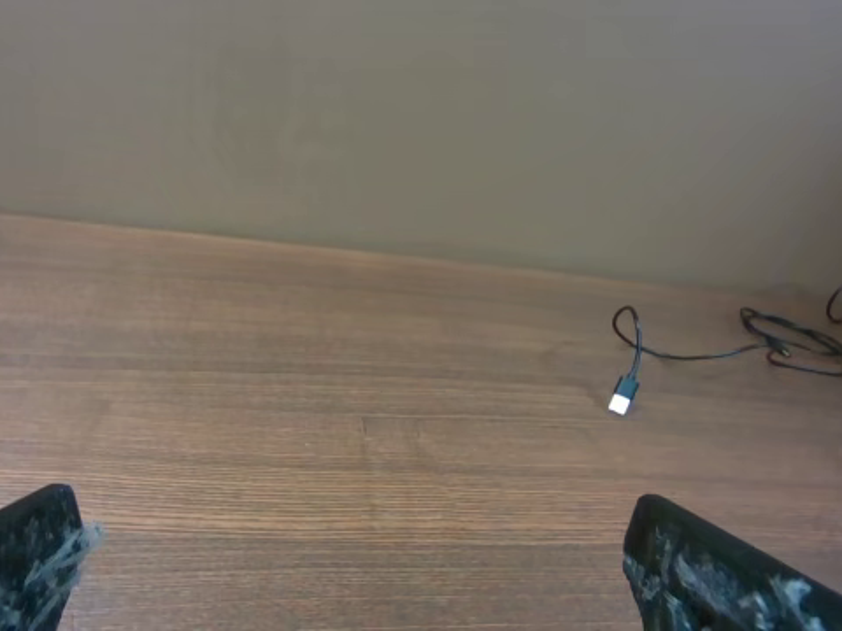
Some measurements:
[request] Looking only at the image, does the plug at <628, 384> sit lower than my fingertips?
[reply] no
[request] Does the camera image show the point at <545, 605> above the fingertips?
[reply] no
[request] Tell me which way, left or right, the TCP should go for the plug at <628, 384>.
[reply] right
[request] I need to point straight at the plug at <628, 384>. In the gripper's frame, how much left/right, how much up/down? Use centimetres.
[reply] right by 21 / down by 18
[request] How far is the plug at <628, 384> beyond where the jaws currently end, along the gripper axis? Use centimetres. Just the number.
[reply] 31
